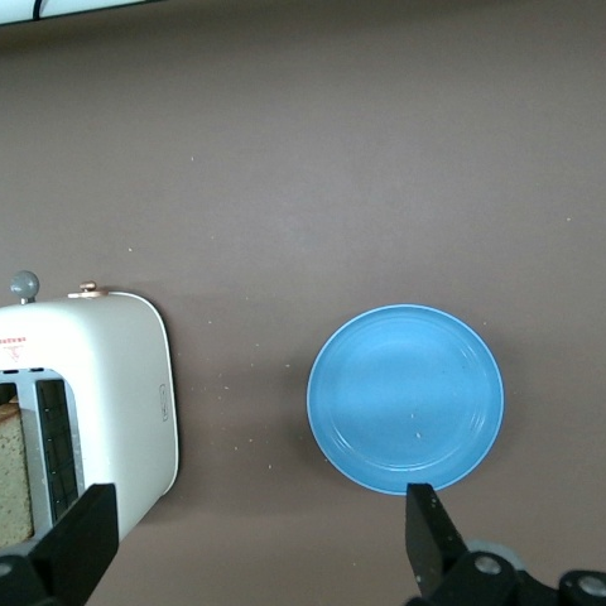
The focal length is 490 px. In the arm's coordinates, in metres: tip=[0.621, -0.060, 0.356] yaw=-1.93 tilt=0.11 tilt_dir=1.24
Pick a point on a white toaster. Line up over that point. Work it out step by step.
White toaster: at (76, 379)
Going straight down, the gripper lands at: (321, 335)
Error right in the image ≈ -0.186 m
Error up in the image ≈ -0.012 m
Image right, in the arm's axes = (cos(yaw), sin(yaw)) = (cos(-1.93), sin(-1.93)) = (-0.352, -0.936)
Image up, in the arm's axes = (-sin(yaw), cos(yaw)) = (0.936, -0.352)
Move = error right × image right + error up × image up = -0.186 × (-0.352, -0.936) + (-0.012) × (0.936, -0.352) = (0.054, 0.178) m
Goal = tip + move = (0.621, -0.060) + (0.054, 0.178) = (0.675, 0.118) m
Length of the move = √(0.054² + 0.178²) = 0.186 m
Lined up before the move (within 0.02 m)? 0.186 ≥ 0.02, so no
